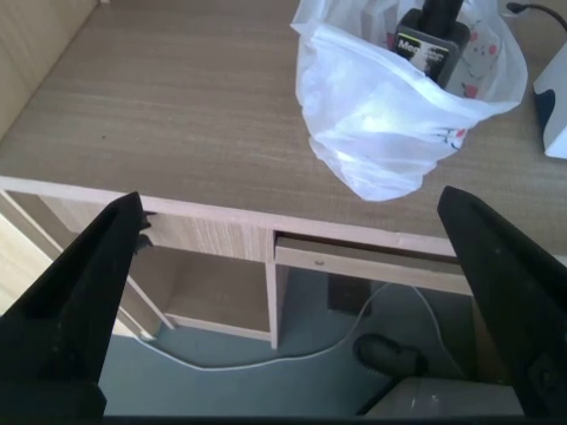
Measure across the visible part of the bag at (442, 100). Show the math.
Real size: about 21.0 cm
Endpoints: (298, 100), (521, 100)
Size in pixels = 521 - 298 = 223 px
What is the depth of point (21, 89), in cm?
46.0
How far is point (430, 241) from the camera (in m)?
0.361
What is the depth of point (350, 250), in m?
0.465
